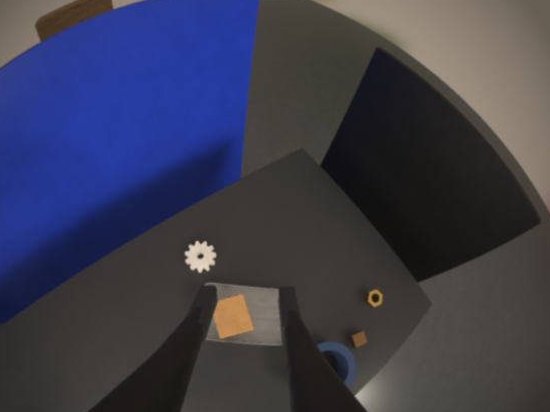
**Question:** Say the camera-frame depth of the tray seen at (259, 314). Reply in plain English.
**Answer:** Around 408 mm.

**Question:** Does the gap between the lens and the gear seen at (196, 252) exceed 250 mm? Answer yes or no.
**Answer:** yes

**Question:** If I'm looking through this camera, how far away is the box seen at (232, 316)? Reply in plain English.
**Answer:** I'd estimate 358 mm.

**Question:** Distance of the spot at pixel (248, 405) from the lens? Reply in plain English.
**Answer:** Somewhere near 325 mm.

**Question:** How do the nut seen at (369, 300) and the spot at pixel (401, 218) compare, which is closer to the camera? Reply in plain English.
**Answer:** The nut seen at (369, 300), by the look of it.

